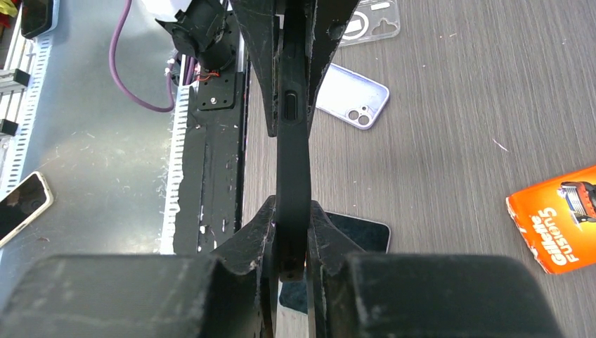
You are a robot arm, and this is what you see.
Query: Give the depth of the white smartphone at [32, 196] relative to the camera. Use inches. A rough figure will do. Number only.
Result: 22
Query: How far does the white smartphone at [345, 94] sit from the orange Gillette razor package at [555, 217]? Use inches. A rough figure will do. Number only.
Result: 13
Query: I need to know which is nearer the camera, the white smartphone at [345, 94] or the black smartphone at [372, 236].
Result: black smartphone
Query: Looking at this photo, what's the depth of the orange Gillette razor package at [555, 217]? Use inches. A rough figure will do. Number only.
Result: 14
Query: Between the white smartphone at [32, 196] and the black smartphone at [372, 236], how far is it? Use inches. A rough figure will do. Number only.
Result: 24
